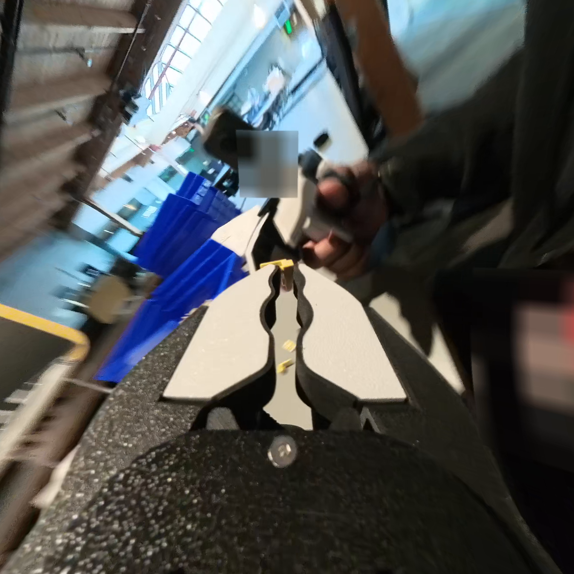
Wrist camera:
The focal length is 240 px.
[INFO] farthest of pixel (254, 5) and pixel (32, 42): Pixel (254, 5).
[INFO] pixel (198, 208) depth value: 0.65 meters.
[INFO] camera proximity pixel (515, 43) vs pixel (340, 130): Pixel (340, 130).
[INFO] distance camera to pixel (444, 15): 2.99 meters.
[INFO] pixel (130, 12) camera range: 4.21 meters.
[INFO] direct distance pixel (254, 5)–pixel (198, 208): 6.11 meters.
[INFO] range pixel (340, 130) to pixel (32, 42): 4.96 meters.
